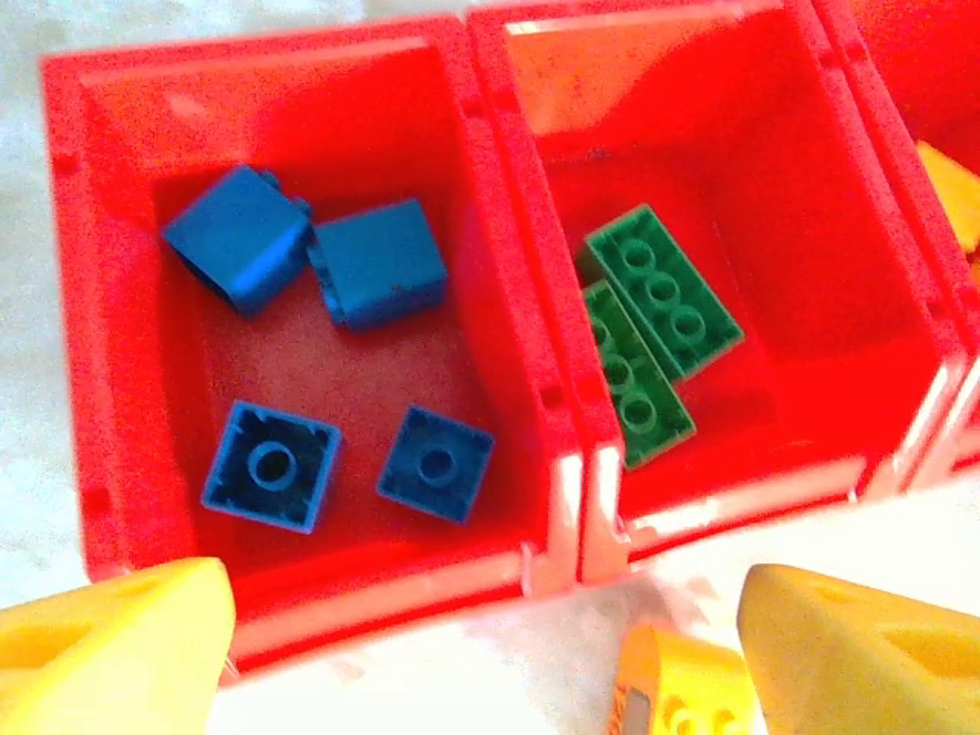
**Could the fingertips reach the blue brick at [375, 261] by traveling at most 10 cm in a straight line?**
No.

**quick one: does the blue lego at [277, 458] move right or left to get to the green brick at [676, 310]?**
Right.

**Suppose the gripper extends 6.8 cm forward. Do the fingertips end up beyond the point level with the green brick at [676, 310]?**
No.

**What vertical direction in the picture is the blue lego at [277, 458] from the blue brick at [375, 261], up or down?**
Down.

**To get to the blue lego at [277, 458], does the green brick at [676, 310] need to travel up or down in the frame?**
Down.

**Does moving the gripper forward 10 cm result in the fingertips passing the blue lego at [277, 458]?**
Yes.

